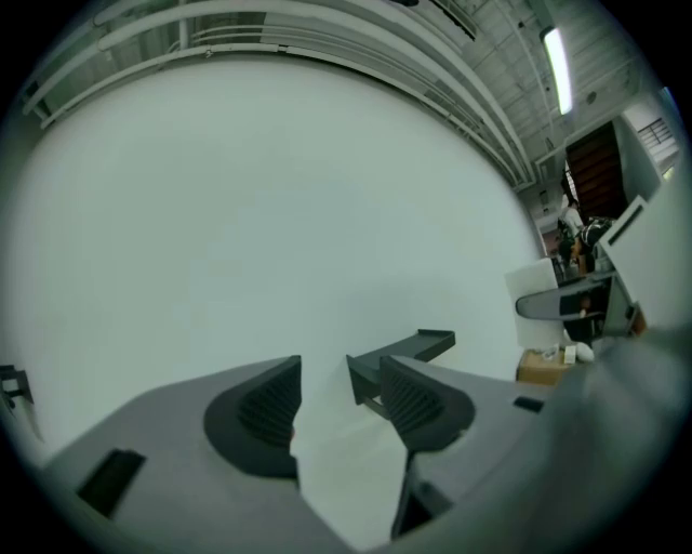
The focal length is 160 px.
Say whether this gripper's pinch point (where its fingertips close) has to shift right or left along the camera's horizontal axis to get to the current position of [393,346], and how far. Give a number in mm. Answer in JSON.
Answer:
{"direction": "right", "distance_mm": 77}

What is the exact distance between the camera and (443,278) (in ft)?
1.245

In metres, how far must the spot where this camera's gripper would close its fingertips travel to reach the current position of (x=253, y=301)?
0.177

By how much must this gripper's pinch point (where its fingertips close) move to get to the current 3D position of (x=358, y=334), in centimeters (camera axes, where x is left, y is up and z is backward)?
(-1.3, -4.3, -15.5)

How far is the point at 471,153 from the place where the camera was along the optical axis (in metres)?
0.970

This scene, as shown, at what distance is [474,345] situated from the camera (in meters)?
0.385

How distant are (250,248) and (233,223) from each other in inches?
2.13

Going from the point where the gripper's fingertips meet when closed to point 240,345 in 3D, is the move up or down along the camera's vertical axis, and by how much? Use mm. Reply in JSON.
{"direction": "down", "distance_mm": 42}

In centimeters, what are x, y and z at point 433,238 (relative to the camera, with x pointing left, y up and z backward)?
(-23.0, 10.4, -39.5)

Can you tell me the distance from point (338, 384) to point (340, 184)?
0.381 m

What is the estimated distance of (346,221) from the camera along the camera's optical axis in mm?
303

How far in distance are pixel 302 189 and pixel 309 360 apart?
0.300 meters

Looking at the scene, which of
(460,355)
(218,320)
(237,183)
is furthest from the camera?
(460,355)

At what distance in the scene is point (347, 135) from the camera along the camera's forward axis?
1.236 ft

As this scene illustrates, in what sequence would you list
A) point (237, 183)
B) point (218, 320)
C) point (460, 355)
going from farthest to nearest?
1. point (460, 355)
2. point (237, 183)
3. point (218, 320)

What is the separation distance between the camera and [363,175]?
35.2cm

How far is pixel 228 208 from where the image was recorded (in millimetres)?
226

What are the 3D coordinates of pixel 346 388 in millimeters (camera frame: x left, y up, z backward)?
(-1, -184, -239)

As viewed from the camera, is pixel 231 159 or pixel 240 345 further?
pixel 231 159

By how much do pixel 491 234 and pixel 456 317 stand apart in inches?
21.58

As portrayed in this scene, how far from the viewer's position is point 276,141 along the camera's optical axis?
28.8 centimetres

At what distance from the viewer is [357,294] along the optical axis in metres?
0.280

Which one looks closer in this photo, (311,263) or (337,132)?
(311,263)

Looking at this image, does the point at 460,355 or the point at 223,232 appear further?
the point at 460,355

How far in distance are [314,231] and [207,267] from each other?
0.180m

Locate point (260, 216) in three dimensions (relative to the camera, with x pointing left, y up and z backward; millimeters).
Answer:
(142, 101, -243)

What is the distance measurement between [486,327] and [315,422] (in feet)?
1.841
